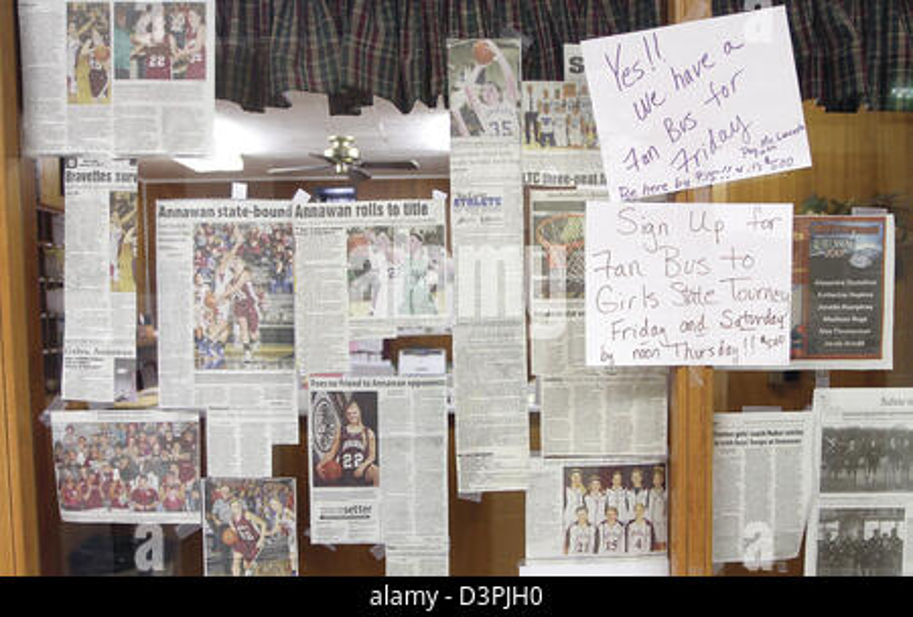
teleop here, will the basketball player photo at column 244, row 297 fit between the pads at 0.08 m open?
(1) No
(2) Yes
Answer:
(1) No
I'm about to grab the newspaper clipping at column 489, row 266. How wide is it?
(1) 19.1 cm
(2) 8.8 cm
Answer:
(2) 8.8 cm
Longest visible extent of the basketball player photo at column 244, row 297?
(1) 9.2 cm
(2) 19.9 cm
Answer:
(2) 19.9 cm
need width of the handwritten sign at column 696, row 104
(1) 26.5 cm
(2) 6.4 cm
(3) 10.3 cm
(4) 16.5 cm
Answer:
(1) 26.5 cm
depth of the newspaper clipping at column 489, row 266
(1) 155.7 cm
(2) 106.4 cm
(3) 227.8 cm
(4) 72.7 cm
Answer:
(2) 106.4 cm
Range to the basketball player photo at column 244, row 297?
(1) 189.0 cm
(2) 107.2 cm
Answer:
(2) 107.2 cm
